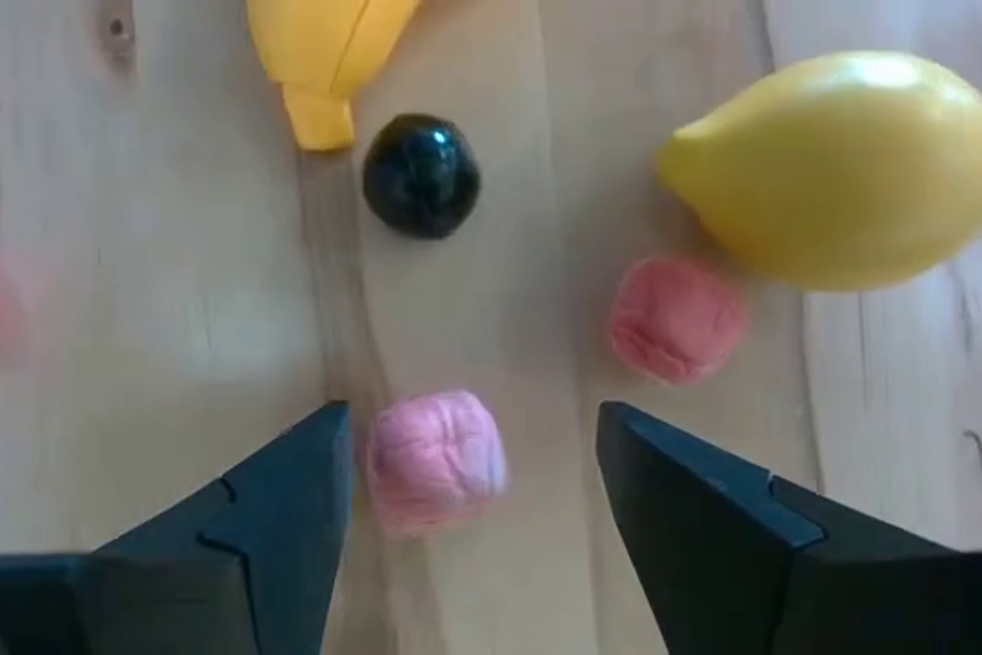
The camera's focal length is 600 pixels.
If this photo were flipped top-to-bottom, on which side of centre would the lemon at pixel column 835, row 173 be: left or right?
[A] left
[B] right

[B] right

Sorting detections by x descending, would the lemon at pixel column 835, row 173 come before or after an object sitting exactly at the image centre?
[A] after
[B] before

[B] before

